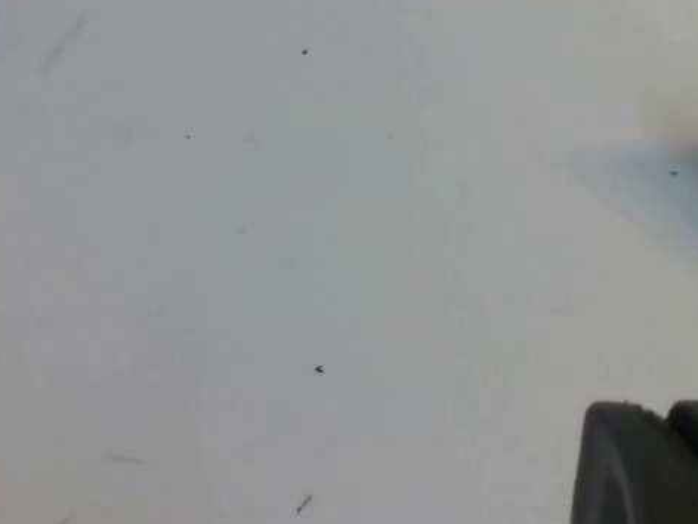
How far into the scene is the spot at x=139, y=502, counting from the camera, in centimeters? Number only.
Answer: 28.3
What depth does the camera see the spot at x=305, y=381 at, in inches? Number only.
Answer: 12.2
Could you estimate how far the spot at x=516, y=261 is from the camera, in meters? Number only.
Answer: 0.342
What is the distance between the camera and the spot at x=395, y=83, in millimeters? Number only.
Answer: 439
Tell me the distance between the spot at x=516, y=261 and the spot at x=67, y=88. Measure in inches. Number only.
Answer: 9.5
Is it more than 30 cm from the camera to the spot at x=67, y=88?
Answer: Yep
